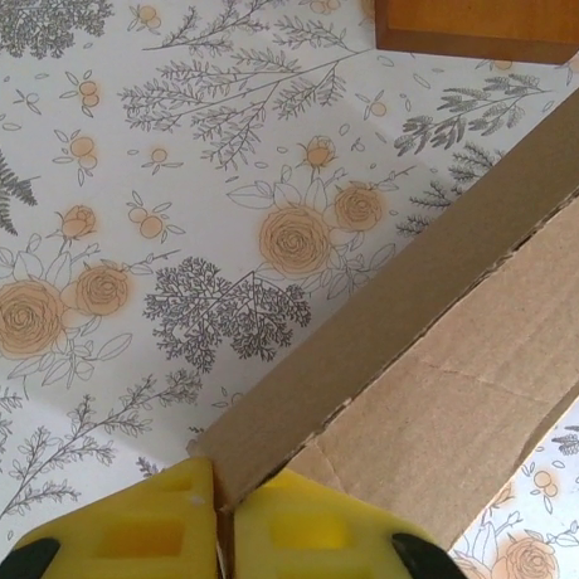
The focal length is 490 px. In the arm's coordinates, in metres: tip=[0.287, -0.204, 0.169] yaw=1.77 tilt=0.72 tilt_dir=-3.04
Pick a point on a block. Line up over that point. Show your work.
Block: pixel (502, 30)
Spot straight below the gripper: (200, 453)
Error right in the picture ~ 0.178 m
Error up in the picture ~ 0.232 m
Picture right, in the arm's axes = (cos(yaw), sin(yaw)) = (cos(1.77), sin(1.77)) = (-0.198, 0.980)
Picture up, in the arm's axes = (-sin(yaw), cos(yaw)) = (-0.980, -0.198)
Move = error right * picture right + error up * picture up = 0.178 * (-0.198, 0.980) + 0.232 * (-0.980, -0.198) = (-0.263, 0.129) m
New position = tip + move = (0.287, -0.204) + (-0.263, 0.129) = (0.024, -0.075) m
Distance to move = sqrt((-0.263)**2 + 0.129**2) = 0.293 m
Already lined up (within 0.02 m)? 0.293 >= 0.02, so no
